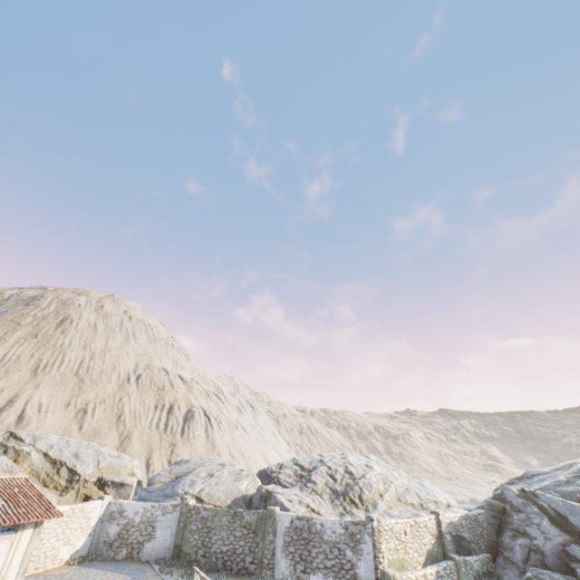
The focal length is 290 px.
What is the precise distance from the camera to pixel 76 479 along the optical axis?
21031 mm

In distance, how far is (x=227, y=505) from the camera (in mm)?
21219

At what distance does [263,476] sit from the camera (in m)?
26.4

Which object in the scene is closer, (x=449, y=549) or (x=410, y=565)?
(x=410, y=565)

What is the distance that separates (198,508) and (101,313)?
6963cm

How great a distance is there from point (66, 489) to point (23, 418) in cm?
2485

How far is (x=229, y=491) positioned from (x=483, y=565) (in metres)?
17.2

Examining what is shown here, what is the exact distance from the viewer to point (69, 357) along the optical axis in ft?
176

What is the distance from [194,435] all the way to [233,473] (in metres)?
26.2

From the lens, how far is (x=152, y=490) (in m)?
23.2

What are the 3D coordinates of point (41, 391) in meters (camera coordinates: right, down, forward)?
(-37.40, 15.33, 43.59)

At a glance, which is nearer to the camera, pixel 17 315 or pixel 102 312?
pixel 17 315

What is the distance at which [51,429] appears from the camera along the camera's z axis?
38438 mm

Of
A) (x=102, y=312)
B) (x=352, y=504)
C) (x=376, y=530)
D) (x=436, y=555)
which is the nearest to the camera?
(x=376, y=530)

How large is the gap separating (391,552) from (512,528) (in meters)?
8.21

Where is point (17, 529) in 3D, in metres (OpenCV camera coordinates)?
(-12.29, 10.82, 13.09)

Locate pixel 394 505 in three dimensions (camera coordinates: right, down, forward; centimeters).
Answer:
(842, 1731, 2333)

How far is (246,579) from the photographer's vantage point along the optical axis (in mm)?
16031

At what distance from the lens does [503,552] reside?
18078 mm

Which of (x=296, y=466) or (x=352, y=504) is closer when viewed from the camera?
(x=352, y=504)

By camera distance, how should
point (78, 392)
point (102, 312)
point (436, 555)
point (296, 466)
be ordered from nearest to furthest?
point (436, 555) < point (296, 466) < point (78, 392) < point (102, 312)

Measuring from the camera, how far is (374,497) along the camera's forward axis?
23.3 m

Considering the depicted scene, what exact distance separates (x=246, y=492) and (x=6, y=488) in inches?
572
